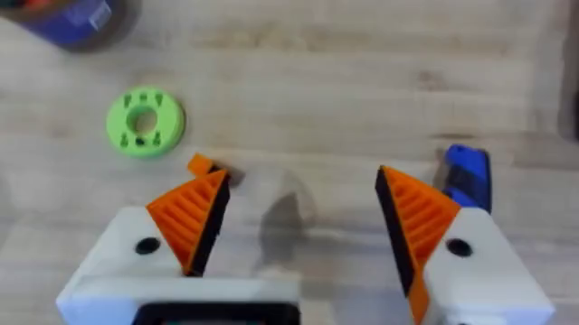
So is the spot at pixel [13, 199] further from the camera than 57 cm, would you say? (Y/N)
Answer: N
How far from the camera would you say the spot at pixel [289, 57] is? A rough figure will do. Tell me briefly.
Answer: Maybe 42 cm.
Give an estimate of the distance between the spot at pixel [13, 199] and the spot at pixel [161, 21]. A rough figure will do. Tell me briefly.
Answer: I get 29 cm.
